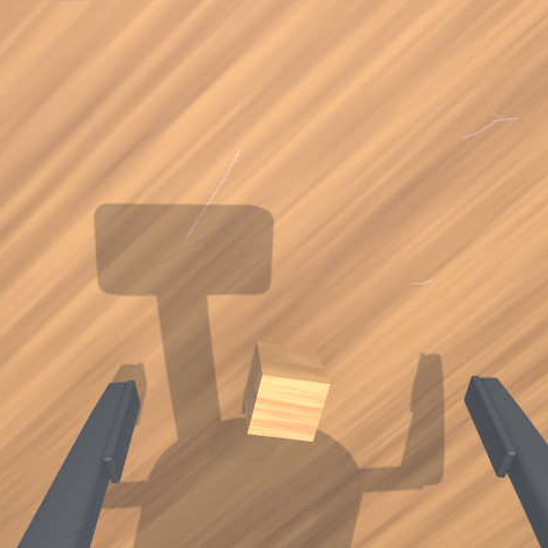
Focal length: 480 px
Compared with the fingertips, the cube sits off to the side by 0.5cm to the left.
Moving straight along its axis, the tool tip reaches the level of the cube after 0.5cm.
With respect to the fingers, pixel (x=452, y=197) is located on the right.
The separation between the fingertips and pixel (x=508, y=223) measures 9.5cm.
